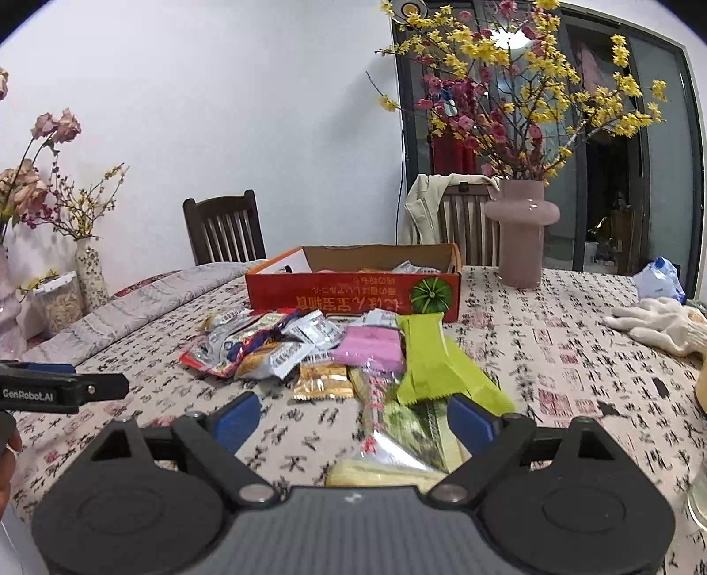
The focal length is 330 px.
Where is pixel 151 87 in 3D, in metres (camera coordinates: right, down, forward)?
(-0.665, -0.754, 0.715)

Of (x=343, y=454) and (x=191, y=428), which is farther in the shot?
(x=343, y=454)

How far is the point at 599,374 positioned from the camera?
10.87 inches

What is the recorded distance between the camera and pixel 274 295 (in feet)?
1.59

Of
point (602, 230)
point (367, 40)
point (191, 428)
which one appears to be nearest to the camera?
point (191, 428)

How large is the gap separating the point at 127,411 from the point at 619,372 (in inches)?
21.10

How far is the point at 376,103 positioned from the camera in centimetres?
170.1

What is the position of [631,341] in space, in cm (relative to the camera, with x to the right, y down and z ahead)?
(36.5, 3.0, 31.8)

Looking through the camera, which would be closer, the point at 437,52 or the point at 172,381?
the point at 172,381

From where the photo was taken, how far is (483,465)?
0.211ft

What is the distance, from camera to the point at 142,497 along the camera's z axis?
4.6 cm

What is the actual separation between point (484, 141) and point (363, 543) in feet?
1.99

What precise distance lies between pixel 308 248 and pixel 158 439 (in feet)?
2.07

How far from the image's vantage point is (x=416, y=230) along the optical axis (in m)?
1.30

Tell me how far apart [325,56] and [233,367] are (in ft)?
6.95

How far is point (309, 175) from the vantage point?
1885mm

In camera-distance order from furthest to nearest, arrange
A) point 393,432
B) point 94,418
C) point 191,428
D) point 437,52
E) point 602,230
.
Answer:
point 602,230 → point 437,52 → point 94,418 → point 393,432 → point 191,428

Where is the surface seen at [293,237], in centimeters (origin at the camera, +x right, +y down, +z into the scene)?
(-34.2, -44.8, 175.2)

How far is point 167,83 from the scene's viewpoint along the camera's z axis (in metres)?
0.77

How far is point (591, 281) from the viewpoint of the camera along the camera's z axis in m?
0.56

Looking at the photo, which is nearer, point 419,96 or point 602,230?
point 419,96

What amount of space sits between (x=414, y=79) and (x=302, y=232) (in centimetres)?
121.8

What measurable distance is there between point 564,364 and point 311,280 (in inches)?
13.53
